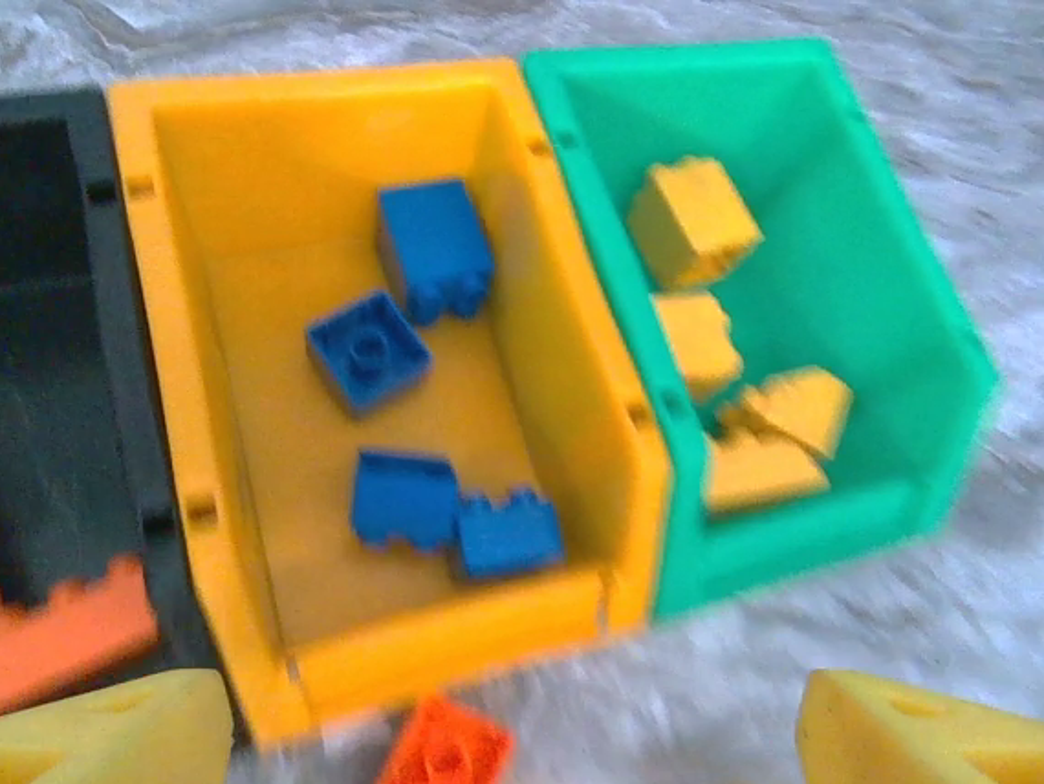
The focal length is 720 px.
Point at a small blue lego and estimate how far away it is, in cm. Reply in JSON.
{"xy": [367, 348], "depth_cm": 24.5}
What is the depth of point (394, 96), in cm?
21.3
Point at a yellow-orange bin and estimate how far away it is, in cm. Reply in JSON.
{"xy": [251, 174], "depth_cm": 22.6}
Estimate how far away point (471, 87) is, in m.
0.219
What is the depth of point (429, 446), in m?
0.258
